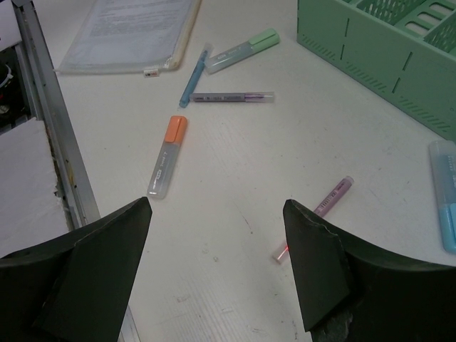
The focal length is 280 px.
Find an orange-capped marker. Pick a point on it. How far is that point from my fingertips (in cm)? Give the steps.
Where the fingertips would meet: at (216, 206), depth ≈ 14.9 cm
Orange-capped marker: at (174, 135), depth ≈ 36.6 cm
Forward = object depth - fingertip depth = 36.6 - 14.9 = 21.7 cm
Right of the fingertips ≈ -6.3 cm
Down from the fingertips ≈ -6.9 cm
Straight-line distance = √(forward² + right² + down²) = √(21.7² + (-6.3)² + (-6.9)²) = 23.6 cm
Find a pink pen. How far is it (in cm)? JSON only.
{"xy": [347, 182], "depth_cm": 29.9}
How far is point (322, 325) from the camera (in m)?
0.09
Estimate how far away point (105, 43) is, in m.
0.50
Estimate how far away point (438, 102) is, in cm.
28.5
